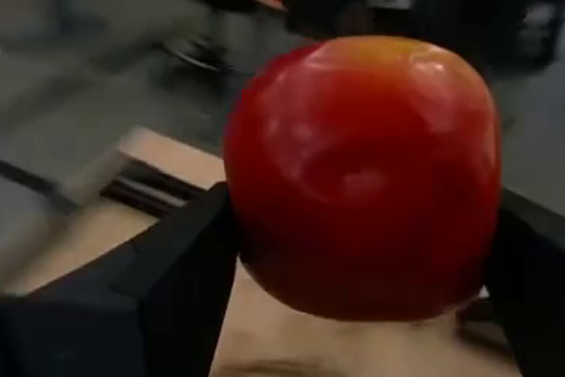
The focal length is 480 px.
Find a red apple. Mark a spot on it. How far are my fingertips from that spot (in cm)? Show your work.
Where the fingertips would meet: pixel (361, 207), depth: about 11.0 cm
Red apple: pixel (361, 174), depth: about 7.8 cm
Ahead = object depth - fingertip depth = 7.8 - 11.0 = -3.2 cm
Right of the fingertips: about -0.3 cm
Down from the fingertips: about -1.1 cm
Distance = sqrt(ahead^2 + right^2 + down^2) = sqrt((-3.2)^2 + (-0.3)^2 + (-1.1)^2) = 3.4 cm
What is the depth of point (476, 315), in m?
0.661
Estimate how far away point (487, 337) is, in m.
0.653
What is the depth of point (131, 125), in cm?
241.7
